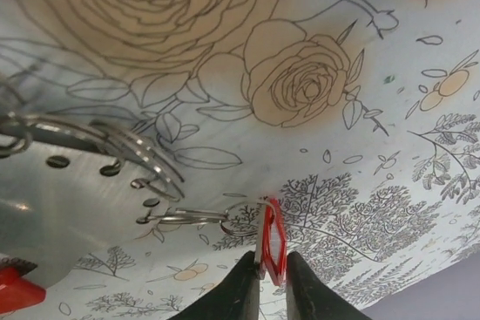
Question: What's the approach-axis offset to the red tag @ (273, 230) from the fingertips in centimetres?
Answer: 0.5cm

